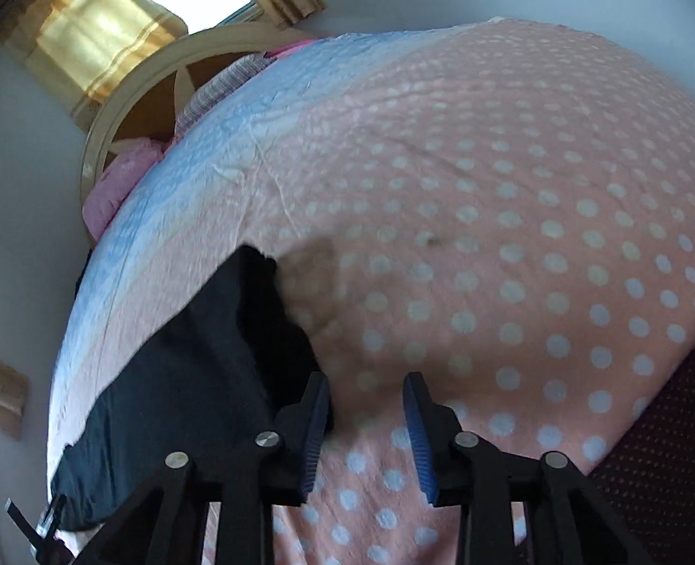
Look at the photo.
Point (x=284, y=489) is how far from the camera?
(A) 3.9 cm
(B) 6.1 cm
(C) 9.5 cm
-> B
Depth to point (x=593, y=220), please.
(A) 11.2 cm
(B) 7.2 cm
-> A
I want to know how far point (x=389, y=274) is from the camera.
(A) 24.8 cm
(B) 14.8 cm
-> B
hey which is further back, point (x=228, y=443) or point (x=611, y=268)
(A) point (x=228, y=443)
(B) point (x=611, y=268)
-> A
